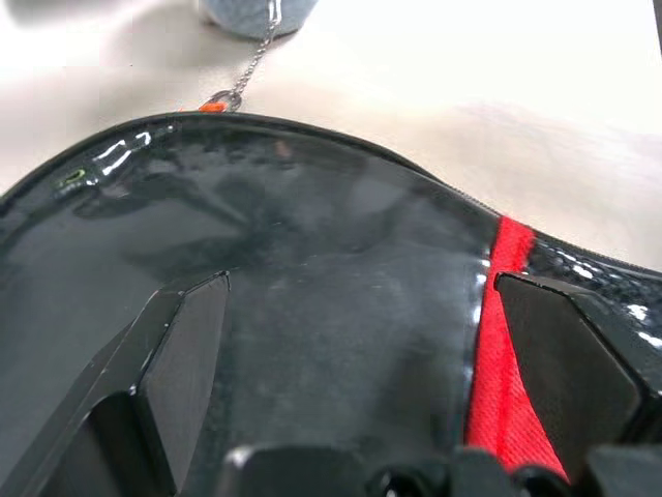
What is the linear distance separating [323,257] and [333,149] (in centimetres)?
4.8

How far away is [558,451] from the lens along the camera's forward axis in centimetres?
7.3

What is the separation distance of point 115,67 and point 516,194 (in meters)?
0.222

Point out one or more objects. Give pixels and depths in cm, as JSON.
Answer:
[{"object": "case", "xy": [331, 280], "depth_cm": 13.2}]

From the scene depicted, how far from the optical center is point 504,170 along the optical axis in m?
0.174

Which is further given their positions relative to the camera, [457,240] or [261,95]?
[261,95]

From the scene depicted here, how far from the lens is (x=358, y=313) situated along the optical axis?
0.125 meters

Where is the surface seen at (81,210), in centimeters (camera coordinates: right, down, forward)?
(-9.7, -1.6, 15.7)

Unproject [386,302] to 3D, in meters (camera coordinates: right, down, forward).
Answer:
(0.018, 0.017, 0.130)

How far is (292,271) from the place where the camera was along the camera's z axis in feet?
0.446

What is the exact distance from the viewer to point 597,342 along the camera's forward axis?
0.216 ft

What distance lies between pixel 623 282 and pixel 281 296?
112 mm

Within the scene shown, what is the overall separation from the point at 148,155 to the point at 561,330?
0.160 metres

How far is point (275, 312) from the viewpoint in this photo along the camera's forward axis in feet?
0.410

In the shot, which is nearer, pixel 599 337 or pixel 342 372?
pixel 599 337

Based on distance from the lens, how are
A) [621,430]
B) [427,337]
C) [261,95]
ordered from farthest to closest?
[261,95] → [427,337] → [621,430]

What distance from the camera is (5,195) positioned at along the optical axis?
15.1 cm

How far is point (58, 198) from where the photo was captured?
0.156 metres
